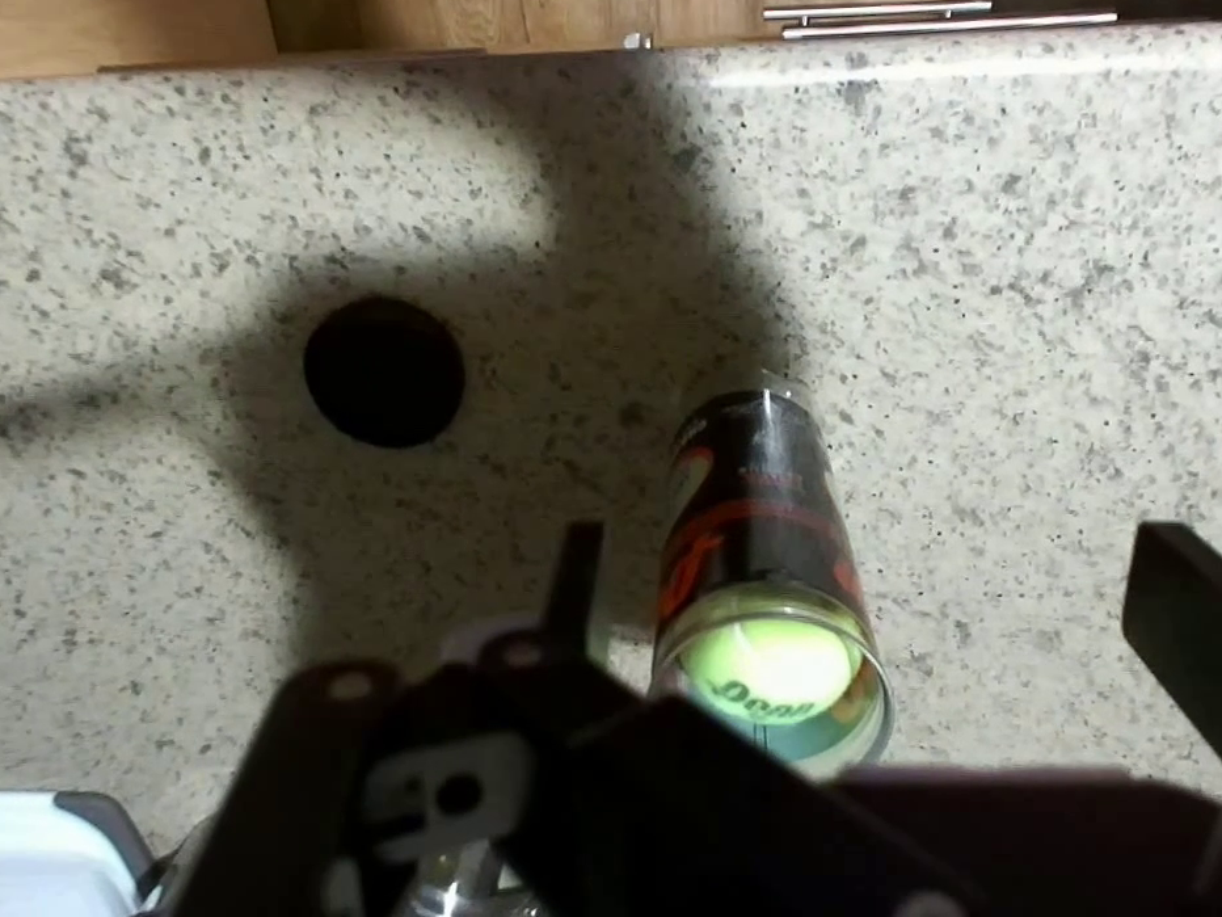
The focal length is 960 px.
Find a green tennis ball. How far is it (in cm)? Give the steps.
Pixel: (772, 665)
Opposite edges: (685, 671), (856, 671)
Span in pixels = 856 - 685 = 171 px
Actual span: about 5.5 cm
Depth = focal length * actual span / span in pixels = 960 * 5.5 / 171 = 30.9 cm
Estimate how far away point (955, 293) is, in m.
0.46
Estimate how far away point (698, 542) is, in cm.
34.7
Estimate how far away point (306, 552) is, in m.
0.51
